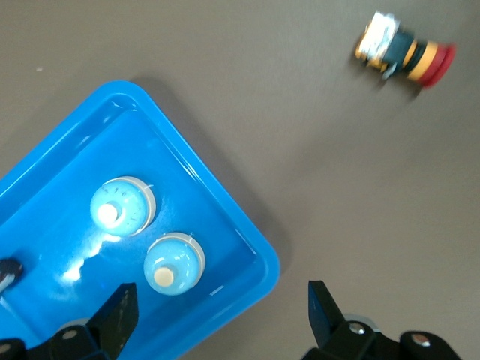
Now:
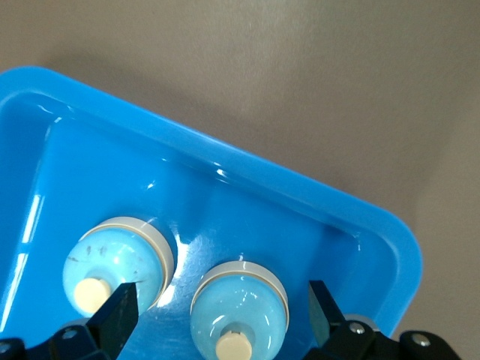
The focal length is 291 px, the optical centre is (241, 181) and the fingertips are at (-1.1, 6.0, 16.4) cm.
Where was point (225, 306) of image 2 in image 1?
[169, 254]
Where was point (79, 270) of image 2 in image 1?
[106, 197]
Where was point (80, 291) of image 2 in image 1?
[102, 210]
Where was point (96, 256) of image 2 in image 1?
[118, 195]
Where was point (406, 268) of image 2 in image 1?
[267, 281]
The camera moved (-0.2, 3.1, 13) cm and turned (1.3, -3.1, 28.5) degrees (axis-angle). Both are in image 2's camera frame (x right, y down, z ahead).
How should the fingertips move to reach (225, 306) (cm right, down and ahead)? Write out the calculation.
Same point in image 1: (169, 254)
Lens distortion: small
Without the rotation = (169, 254) rotated by (-1.3, 3.1, -28.5) degrees = (229, 282)
Parallax in y = 282 − 306 = -24 px
Pixels from centre = 282 − 181 = 101 px
Depth = (focal length × move down − pixels from centre × move ahead) ÷ parallax = (291 × 3.1 − 101 × 13) ÷ (-24) = (902.1 − 1313) ÷ (-24) = -410.9 ÷ (-24) = 17.1 cm
Right of the camera = (x − centre x) × depth ÷ focal length = (225 − 241) × 17.1 ÷ 291 = -0.9 cm
Down from the camera = (y − centre y) × depth ÷ focal length = (306 − 181) × 17.1 ÷ 291 = 7.3 cm
From the fingertips = (right, down, depth) − fingertips = (-0.9, 7.3, 17.1) − (-1.1, 6.0, 16.4) = (0.2, 1.3, 0.7) cm
Would the fingertips close on that exact spot? maybe
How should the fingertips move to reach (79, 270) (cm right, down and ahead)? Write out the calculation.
Same point in image 1: (106, 197)
Lens distortion: small
Without the rotation = (106, 197) rotated by (-1.3, 3.1, -28.5) degrees = (149, 261)
Parallax in x = 149 − 79 = 70 px
Pixels from centre = 149 − 241 = -92 px
Depth = (focal length × move right − pixels from centre × move ahead) ÷ parallax = (291 × (-0.2) − (-92) × 13) ÷ 70 = (-58.2 − (-1196)) ÷ 70 = 1137.8 ÷ 70 = 16.3 cm
Right of the camera ≈ -9.2 cm
Down from the camera ≈ 5.1 cm
From the fingertips = (right, down, depth) − fingertips = (-9.2, 5.1, 16.3) − (-1.1, 6.0, 16.4) = (-8.1, -0.9, -0.1) cm
Would the fingertips close on that exact spot? no
